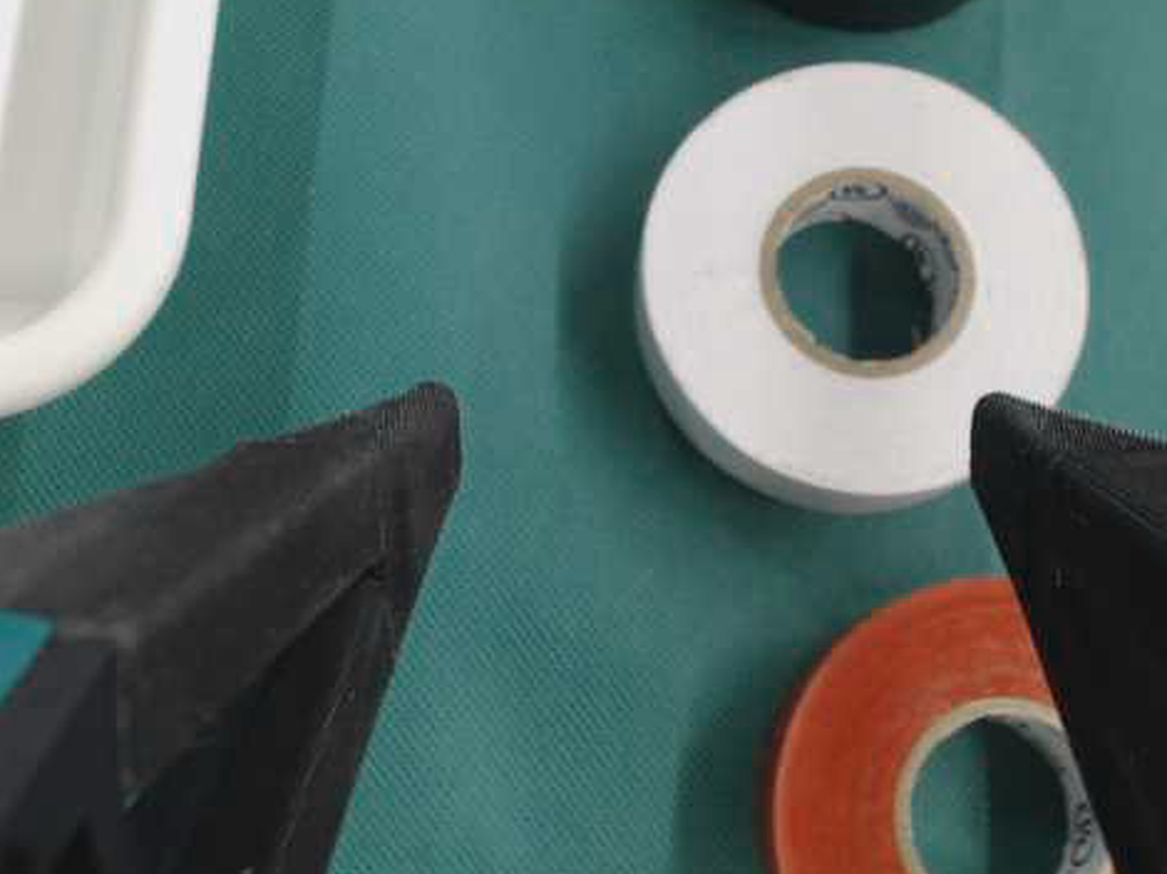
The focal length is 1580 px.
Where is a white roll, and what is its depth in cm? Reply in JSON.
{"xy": [887, 147], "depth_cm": 27.1}
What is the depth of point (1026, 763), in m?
0.262
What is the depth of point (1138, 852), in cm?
13.1
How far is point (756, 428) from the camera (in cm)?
25.6
